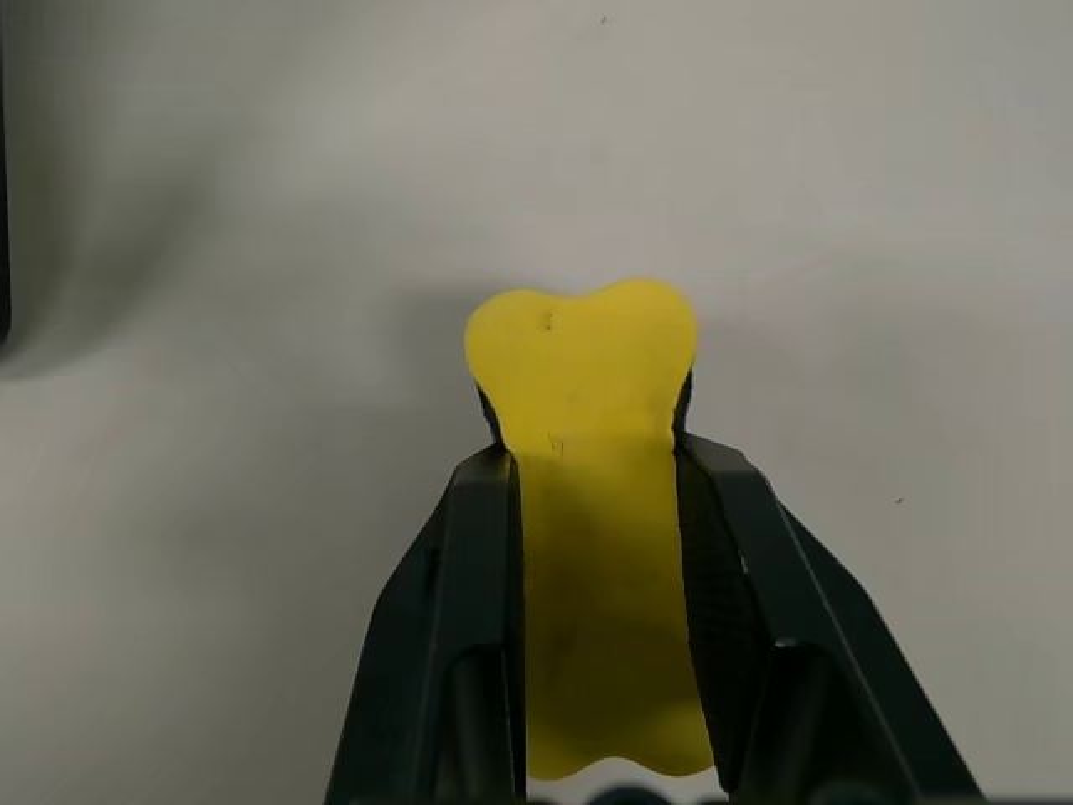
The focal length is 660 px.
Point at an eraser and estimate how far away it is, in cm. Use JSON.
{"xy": [587, 505], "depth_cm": 9.1}
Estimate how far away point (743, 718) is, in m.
0.07
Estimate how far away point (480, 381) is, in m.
0.10
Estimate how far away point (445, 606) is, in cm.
6.5
